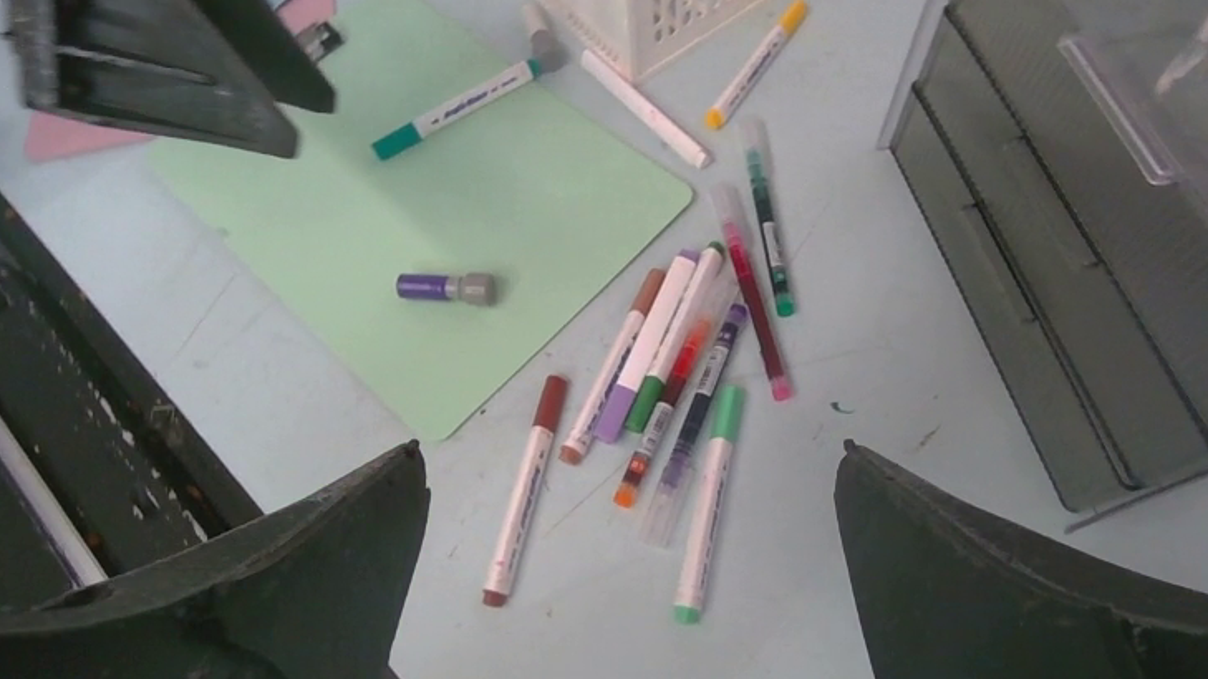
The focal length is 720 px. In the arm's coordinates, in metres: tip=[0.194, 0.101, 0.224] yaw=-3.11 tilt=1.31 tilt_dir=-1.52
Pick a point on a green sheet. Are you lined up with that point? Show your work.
Green sheet: at (526, 199)
Spot straight below the gripper: (663, 593)
Gap right in the picture ≈ -0.081 m
Gap up in the picture ≈ 0.237 m
Picture right, in the arm's axes = (cos(yaw), sin(yaw)) = (cos(-3.11), sin(-3.11)) = (-1.000, -0.032)
Picture up, in the arm's axes = (-sin(yaw), cos(yaw)) = (0.032, -1.000)
Move = gap right × picture right + gap up × picture up = -0.081 × (-1.000, -0.032) + 0.237 × (0.032, -1.000) = (0.089, -0.234) m
Target = tip + move = (0.194, 0.101) + (0.089, -0.234) = (0.283, -0.133) m
Distance to move = √(0.089² + (-0.234)²) = 0.250 m
Lined up (within 0.02 m)? 0.250 ≥ 0.02, so no
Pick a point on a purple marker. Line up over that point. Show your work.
Purple marker: at (468, 287)
Spot straight below the gripper: (663, 593)
Gap right in the picture ≈ -0.107 m
Gap up in the picture ≈ 0.166 m
Picture right, in the arm's axes = (cos(yaw), sin(yaw)) = (cos(-3.11), sin(-3.11)) = (-1.000, -0.032)
Picture up, in the arm's axes = (-sin(yaw), cos(yaw)) = (0.032, -1.000)
Move = gap right × picture right + gap up × picture up = -0.107 × (-1.000, -0.032) + 0.166 × (0.032, -1.000) = (0.112, -0.163) m
Target = tip + move = (0.194, 0.101) + (0.112, -0.163) = (0.306, -0.062) m
Distance to move = √(0.112² + (-0.163)²) = 0.198 m
Lined up already (within 0.02 m)? 0.198 ≥ 0.02, so no
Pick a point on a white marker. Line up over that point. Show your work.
White marker: at (668, 130)
Spot straight below the gripper: (663, 593)
Gap right in the picture ≈ 0.009 m
Gap up in the picture ≈ 0.280 m
Picture right, in the arm's axes = (cos(yaw), sin(yaw)) = (cos(-3.11), sin(-3.11)) = (-1.000, -0.032)
Picture up, in the arm's axes = (-sin(yaw), cos(yaw)) = (0.032, -1.000)
Move = gap right × picture right + gap up × picture up = 0.009 × (-1.000, -0.032) + 0.280 × (0.032, -1.000) = (0.000, -0.280) m
Target = tip + move = (0.194, 0.101) + (0.000, -0.280) = (0.194, -0.179) m
Distance to move = √(0.000² + (-0.280)²) = 0.280 m
Lined up already (within 0.02 m)? 0.280 ≥ 0.02, so no
